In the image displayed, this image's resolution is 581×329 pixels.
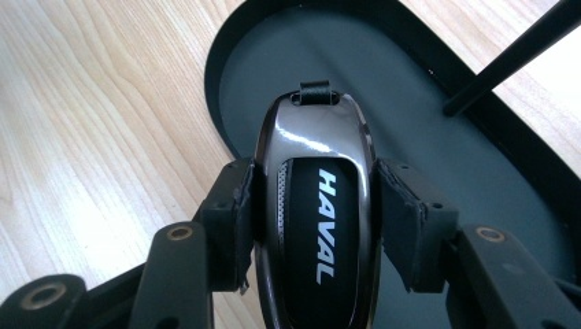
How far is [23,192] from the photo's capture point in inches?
9.02

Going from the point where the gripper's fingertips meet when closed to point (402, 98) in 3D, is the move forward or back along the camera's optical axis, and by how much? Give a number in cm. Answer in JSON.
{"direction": "forward", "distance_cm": 10.5}

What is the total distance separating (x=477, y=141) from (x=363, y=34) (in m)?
0.114

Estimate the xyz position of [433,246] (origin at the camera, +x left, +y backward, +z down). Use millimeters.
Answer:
(-33, -69, 19)

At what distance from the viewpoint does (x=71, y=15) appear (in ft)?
0.843

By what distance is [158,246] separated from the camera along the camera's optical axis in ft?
0.206

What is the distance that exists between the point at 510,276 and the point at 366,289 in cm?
4.0

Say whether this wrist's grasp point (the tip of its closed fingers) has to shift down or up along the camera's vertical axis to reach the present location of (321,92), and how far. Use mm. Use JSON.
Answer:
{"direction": "up", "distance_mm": 29}

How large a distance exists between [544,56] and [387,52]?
11.2cm

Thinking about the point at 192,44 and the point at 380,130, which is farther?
the point at 192,44

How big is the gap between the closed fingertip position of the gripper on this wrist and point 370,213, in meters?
0.031

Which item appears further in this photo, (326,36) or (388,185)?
(326,36)

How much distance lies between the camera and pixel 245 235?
80mm

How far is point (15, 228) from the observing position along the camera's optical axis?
8.83 inches

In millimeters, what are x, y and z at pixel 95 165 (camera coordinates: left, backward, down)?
(150, -228, 1)

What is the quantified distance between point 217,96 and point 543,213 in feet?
0.788

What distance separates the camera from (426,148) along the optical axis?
0.684 ft

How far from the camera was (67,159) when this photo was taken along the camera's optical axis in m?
0.231

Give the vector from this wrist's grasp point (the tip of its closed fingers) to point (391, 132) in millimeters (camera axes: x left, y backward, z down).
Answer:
(-64, -101, -29)

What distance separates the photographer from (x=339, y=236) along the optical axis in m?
0.084

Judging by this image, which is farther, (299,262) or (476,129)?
(476,129)

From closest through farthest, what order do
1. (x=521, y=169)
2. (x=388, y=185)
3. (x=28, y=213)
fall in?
1. (x=388, y=185)
2. (x=521, y=169)
3. (x=28, y=213)

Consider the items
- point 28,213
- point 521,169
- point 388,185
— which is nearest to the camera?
point 388,185

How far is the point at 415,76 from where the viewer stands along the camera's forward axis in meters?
0.219

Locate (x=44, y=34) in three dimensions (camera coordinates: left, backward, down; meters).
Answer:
(0.212, -0.255, -0.112)

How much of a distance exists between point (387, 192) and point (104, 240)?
21.5 cm

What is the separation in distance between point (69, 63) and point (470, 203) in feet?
1.082
